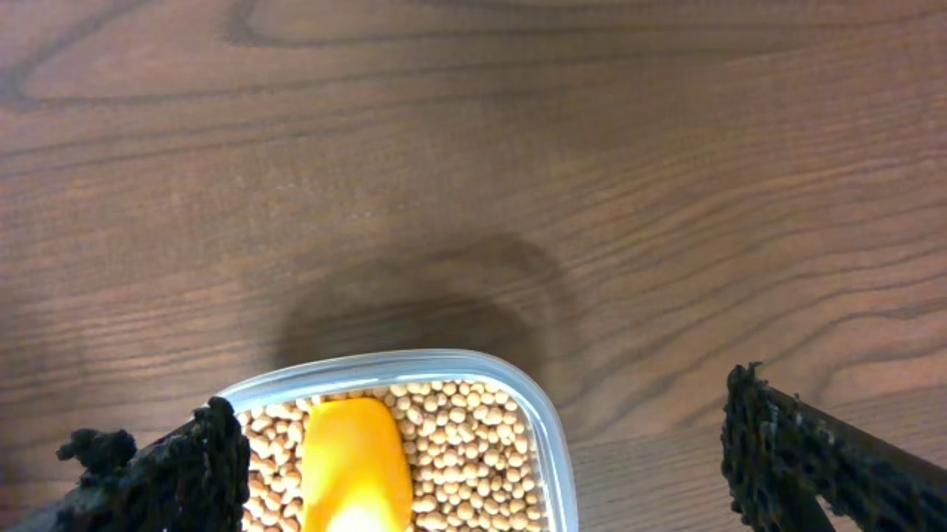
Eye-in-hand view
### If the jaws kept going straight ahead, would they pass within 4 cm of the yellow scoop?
no

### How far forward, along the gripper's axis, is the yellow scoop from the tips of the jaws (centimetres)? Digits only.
5.7

